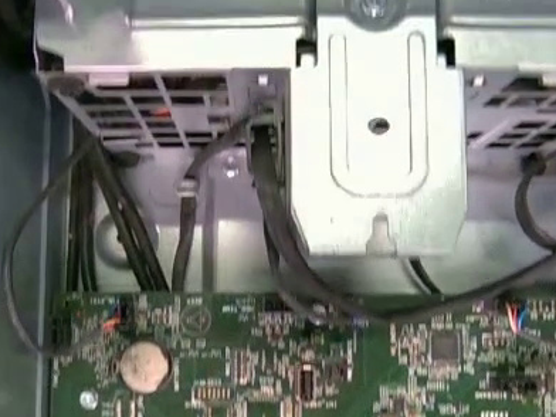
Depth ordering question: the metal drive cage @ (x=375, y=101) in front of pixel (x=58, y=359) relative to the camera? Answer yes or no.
Yes
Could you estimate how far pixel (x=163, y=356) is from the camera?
The camera is 220 millimetres from pixel (x=163, y=356).
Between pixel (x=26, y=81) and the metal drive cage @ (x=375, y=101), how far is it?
134 millimetres
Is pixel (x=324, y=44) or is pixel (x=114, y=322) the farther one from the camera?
Pixel (x=114, y=322) is deeper.
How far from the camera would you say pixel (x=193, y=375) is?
225 millimetres.
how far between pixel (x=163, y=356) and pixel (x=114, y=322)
Close to 26 millimetres.
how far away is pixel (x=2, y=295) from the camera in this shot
Depth: 187 millimetres.
